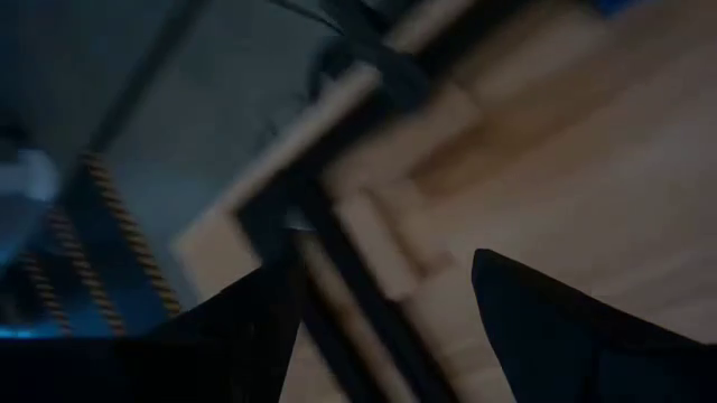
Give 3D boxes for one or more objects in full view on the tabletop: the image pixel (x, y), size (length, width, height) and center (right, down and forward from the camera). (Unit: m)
1. light wooden block: [384, 258], [0.078, 0.025, 0.016], [0.015, 0.030, 0.257] m

